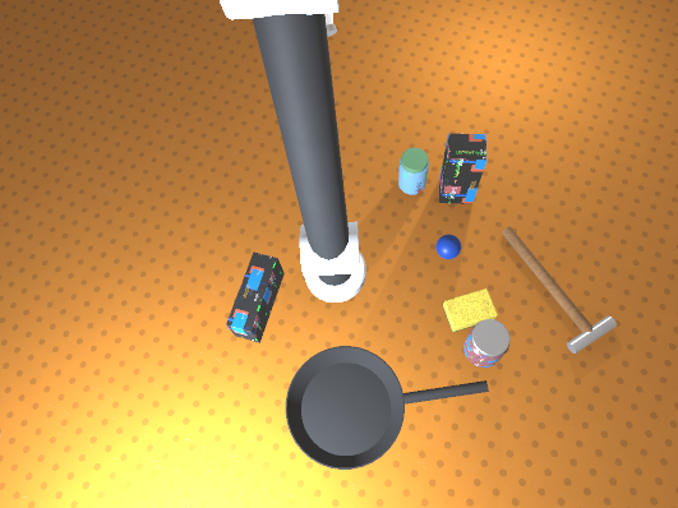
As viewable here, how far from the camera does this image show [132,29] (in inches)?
64.35

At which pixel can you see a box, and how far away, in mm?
(462,167), 1202 mm

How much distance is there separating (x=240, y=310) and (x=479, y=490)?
59.1 cm

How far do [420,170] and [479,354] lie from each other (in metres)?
0.422

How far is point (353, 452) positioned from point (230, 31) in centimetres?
118.0

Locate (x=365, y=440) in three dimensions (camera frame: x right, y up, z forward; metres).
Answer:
(0.054, -0.377, 1.160)

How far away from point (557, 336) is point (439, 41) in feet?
2.799

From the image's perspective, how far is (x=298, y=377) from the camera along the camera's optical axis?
1184 mm

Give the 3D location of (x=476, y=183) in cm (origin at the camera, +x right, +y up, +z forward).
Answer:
(30.7, 15.8, 125.6)

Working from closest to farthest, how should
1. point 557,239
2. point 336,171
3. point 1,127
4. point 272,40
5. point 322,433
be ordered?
point 272,40
point 336,171
point 322,433
point 557,239
point 1,127

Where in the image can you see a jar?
[487, 342]

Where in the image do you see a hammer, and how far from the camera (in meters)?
(561,298), 1.225 meters

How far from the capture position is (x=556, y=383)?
118.1cm

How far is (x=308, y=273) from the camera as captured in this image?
1150 mm

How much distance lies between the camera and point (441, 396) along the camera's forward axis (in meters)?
1.133

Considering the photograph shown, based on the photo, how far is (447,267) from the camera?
4.246 feet

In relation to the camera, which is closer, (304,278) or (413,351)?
(413,351)

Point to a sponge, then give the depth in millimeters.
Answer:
(469,309), 1217 millimeters

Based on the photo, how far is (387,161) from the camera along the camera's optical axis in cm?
141.1

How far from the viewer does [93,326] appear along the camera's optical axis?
129.6 cm

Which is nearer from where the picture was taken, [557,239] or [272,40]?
[272,40]
